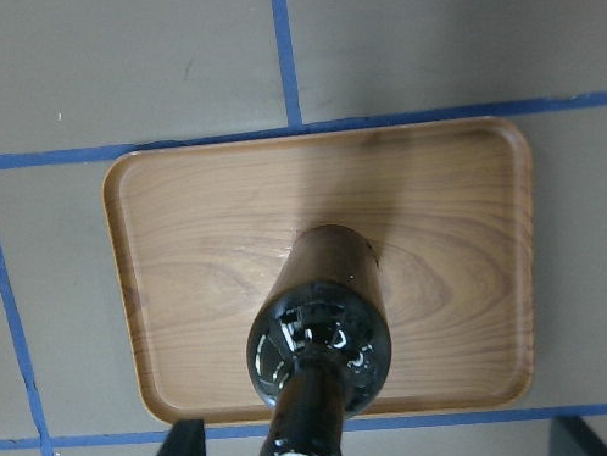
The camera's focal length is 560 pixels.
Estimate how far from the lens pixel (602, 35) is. Its depth is about 395 millimetres.
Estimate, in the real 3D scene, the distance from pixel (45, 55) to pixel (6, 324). About 228 millimetres, straight-line.
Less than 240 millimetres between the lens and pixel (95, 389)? no
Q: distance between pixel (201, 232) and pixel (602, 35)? Roughly 336 millimetres.
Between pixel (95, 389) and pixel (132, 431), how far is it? Around 49 millimetres.
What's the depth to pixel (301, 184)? It's about 443 millimetres away.
